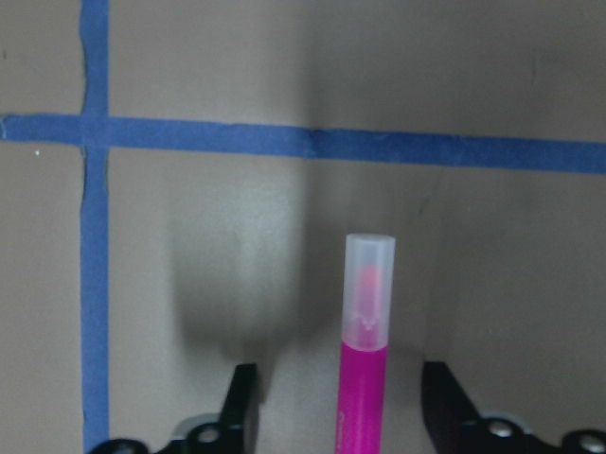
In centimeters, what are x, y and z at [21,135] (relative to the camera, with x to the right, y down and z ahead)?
(-9.6, -3.2, 14.9)

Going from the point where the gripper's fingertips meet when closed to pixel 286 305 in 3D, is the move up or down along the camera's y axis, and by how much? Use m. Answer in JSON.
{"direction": "up", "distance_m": 0.031}

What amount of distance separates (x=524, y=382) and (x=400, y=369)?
0.143 ft

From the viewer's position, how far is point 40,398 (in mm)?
161

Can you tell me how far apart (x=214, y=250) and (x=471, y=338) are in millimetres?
94

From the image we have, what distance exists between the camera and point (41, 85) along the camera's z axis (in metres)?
0.146

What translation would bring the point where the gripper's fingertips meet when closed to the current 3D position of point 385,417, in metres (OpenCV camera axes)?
(0.016, 0.010, -0.003)

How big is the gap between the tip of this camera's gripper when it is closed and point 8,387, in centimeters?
12.2

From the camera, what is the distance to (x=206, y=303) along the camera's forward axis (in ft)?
0.505

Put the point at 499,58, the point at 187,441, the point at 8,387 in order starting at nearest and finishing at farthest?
the point at 187,441
the point at 499,58
the point at 8,387

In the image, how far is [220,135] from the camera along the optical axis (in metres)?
0.146

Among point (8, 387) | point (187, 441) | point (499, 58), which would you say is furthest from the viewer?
point (8, 387)

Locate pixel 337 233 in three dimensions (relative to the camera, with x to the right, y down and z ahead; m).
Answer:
(0.011, 0.001, 0.149)

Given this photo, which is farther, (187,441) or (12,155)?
(12,155)

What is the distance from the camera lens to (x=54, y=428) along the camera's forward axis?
0.162 meters

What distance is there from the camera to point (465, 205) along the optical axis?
14.7 cm

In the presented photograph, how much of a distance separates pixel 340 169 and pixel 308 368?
0.071m

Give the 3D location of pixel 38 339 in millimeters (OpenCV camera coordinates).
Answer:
(-96, 40, 158)

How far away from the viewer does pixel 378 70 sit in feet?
0.466

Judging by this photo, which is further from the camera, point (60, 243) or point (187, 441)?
point (60, 243)

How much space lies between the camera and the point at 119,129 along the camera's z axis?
0.147 metres

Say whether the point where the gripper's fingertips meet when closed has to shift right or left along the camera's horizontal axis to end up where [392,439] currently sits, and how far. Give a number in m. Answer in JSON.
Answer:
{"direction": "right", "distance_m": 0.019}

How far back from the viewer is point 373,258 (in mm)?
143

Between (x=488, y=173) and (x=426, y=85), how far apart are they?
0.035 meters

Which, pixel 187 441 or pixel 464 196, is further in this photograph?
pixel 464 196

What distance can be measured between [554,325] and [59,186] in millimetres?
177

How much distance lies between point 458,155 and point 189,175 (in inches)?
3.53
